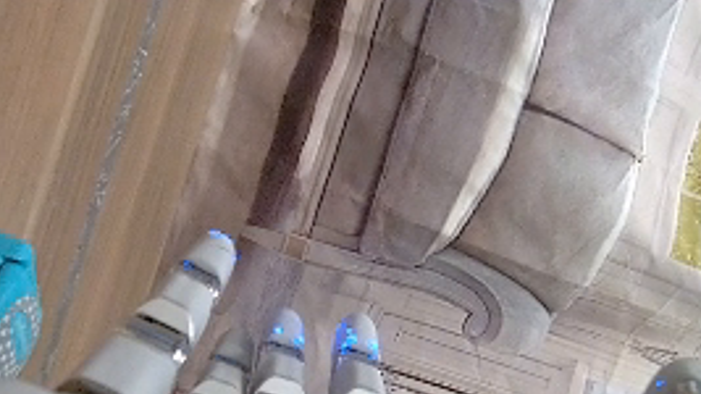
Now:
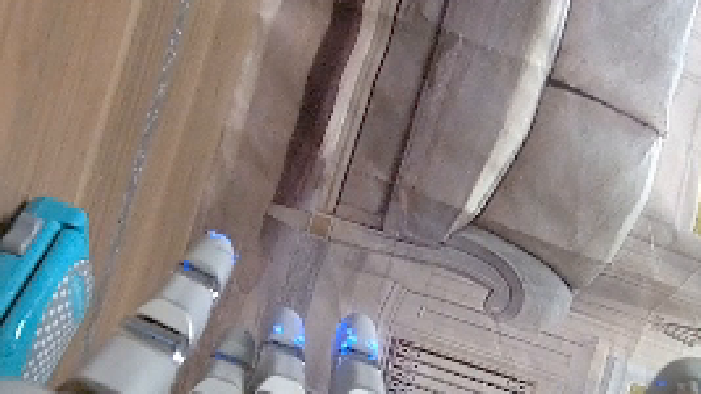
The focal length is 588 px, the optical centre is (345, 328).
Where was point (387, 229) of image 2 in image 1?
[363, 252]
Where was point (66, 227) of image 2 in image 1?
[9, 261]
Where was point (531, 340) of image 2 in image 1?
[510, 363]
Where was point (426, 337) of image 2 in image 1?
[405, 360]
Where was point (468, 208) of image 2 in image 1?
[446, 231]
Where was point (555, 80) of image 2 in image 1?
[532, 103]
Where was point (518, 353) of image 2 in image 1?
[497, 376]
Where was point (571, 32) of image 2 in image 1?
[547, 58]
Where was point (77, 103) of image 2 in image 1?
[26, 129]
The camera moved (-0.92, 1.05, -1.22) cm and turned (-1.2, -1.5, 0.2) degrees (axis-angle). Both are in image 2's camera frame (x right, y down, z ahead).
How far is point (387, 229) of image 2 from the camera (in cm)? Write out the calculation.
Match in image 1: (363, 252)
Lens distortion: small, but non-square pixels can throw off triangulation
Depth ≈ 63.1 cm
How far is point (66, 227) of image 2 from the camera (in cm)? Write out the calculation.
Match in image 1: (9, 261)
Lens distortion: small, but non-square pixels can throw off triangulation
Depth ≈ 24.5 cm
